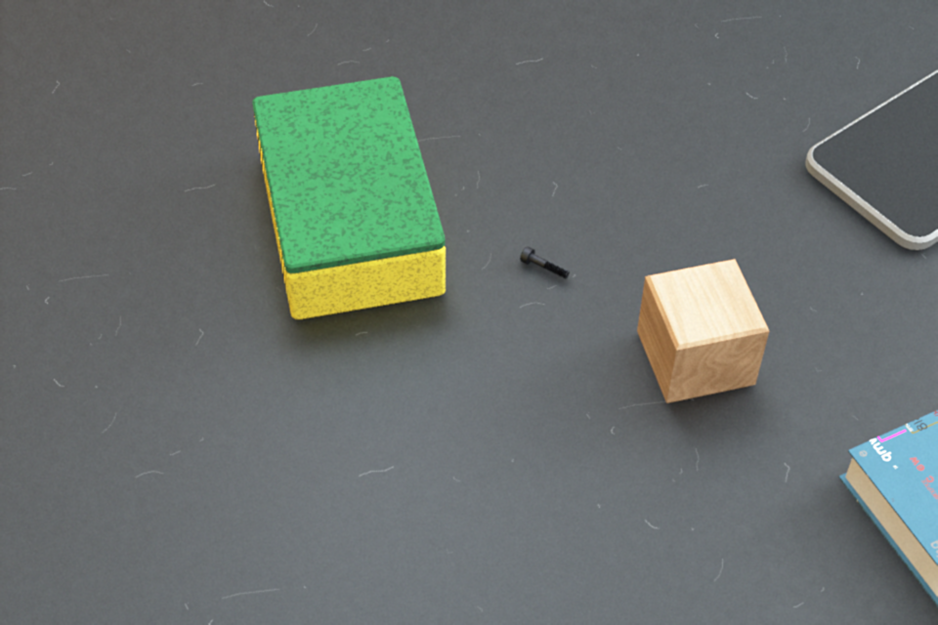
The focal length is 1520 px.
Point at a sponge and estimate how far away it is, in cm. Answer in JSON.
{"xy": [349, 197], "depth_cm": 66.1}
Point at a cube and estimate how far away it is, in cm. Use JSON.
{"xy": [702, 330], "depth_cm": 61.4}
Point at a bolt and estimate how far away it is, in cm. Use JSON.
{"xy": [542, 263], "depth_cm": 68.1}
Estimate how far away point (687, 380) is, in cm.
62.9
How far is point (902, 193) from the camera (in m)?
0.705
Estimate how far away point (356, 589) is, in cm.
58.4
